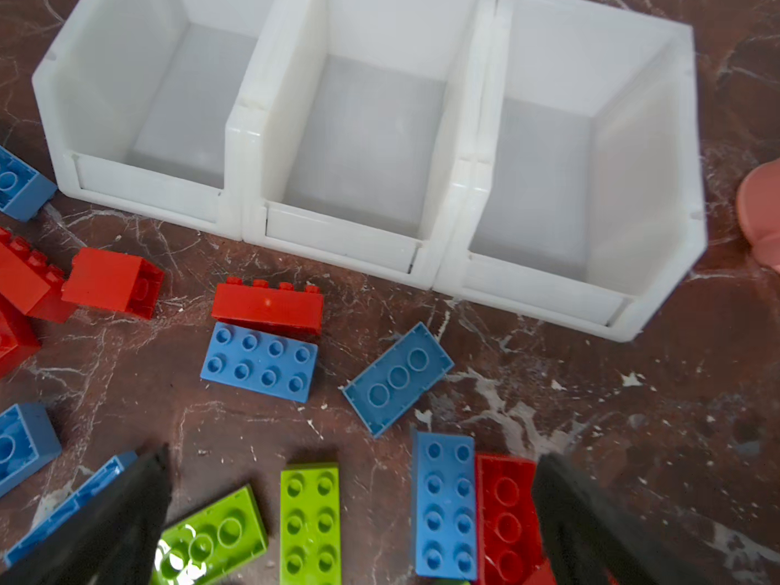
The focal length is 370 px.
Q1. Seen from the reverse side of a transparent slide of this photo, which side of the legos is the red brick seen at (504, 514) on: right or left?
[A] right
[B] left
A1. B

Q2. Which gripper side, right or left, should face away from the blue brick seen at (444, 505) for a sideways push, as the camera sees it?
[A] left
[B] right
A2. A

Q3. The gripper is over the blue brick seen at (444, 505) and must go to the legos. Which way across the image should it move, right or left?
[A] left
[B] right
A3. A

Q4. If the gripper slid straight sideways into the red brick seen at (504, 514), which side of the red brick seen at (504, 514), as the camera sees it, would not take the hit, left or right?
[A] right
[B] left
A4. A

